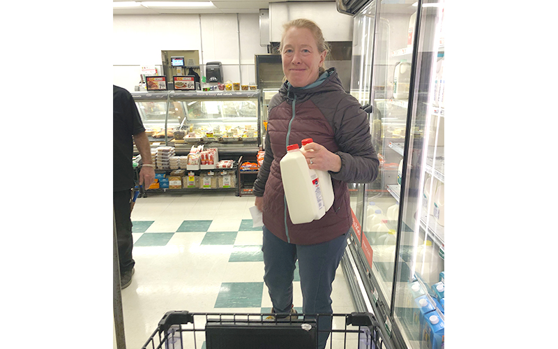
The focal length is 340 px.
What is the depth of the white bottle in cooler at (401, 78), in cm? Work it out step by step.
Edge pixels: (403, 61), (400, 99)
Physical size ≈ 24.9 cm
Size in the image = √((403 − 400)² + (99 − 61)²) = 38 px
Depth = focal length × physical size ÷ size in the image = 340 × 24.9 ÷ 38 = 222.8 cm
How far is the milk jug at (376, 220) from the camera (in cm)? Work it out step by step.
Edge pixels: (366, 228), (384, 216)
Physical size ≈ 18.3 cm
Size in the image = √((384 − 366)² + (228 − 216)²) = 22 px
Depth = focal length × physical size ÷ size in the image = 340 × 18.3 ÷ 22 = 282.8 cm
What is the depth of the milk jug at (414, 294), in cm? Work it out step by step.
Edge pixels: (412, 281), (412, 308)
Physical size ≈ 14.8 cm
Size in the image = 308 − 281 = 27 px
Depth = focal length × physical size ÷ size in the image = 340 × 14.8 ÷ 27 = 186.4 cm
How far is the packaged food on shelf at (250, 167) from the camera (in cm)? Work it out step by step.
Edge pixels: (240, 166), (259, 167)
Physical size ≈ 29.9 cm
Size in the image = √((259 − 240)² + (167 − 166)²) = 19 px
Depth = focal length × physical size ÷ size in the image = 340 × 29.9 ÷ 19 = 535.1 cm
